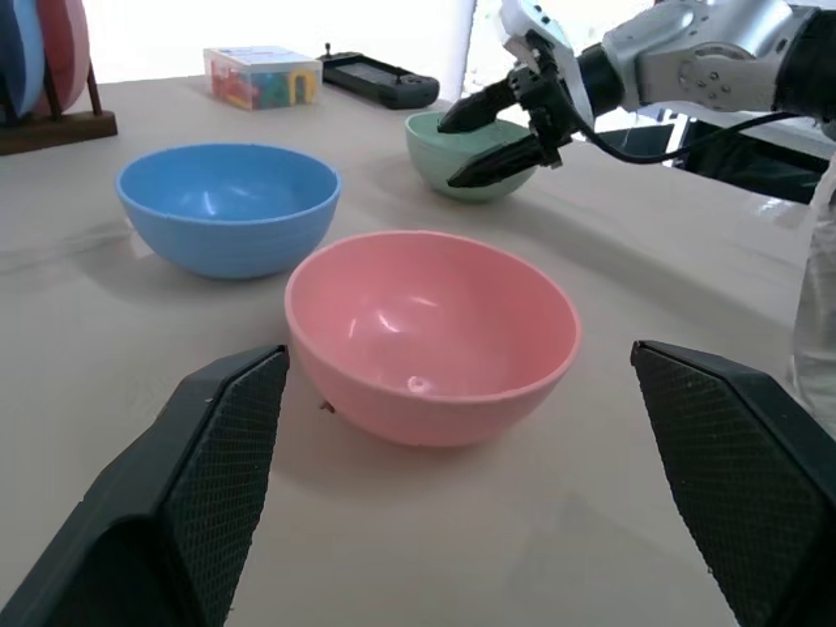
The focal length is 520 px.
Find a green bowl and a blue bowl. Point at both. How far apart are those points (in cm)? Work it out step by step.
Green bowl: at (436, 153), depth: about 44.0 cm
Blue bowl: at (225, 209), depth: about 37.6 cm
Offset in the image plane: about 16.8 cm
Depth offset = 44.0 - 37.6 = 6.4 cm
Straight-line distance = sqrt(offset in the image plane^2 + depth offset^2) = sqrt(16.8^2 + 6.4^2) = 18.0 cm
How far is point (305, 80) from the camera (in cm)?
68.6
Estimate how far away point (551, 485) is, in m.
0.221
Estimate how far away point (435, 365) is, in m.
0.276
